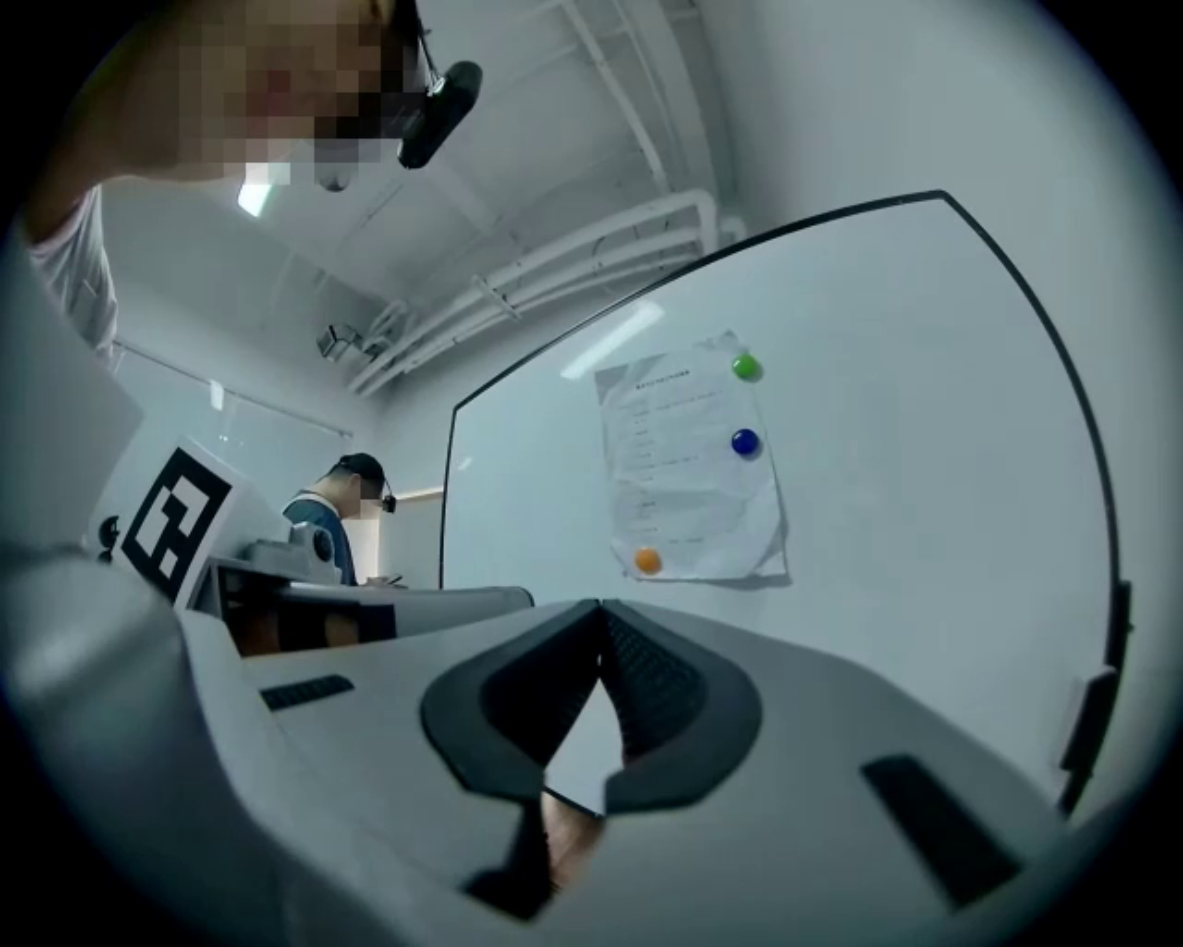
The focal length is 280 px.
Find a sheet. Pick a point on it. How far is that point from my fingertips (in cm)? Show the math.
Where the fingertips would meet: at (579, 600), depth: about 10.7 cm
Sheet: at (688, 470), depth: about 32.6 cm
Ahead = object depth - fingertip depth = 32.6 - 10.7 = 21.9 cm
Right of the fingertips: about 11.7 cm
Down from the fingertips: about -5.1 cm
Straight-line distance = sqrt(ahead^2 + right^2 + down^2) = sqrt(21.9^2 + 11.7^2 + (-5.1)^2) = 25.3 cm
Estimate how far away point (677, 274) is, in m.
0.39
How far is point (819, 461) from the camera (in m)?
0.24
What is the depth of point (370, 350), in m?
2.28
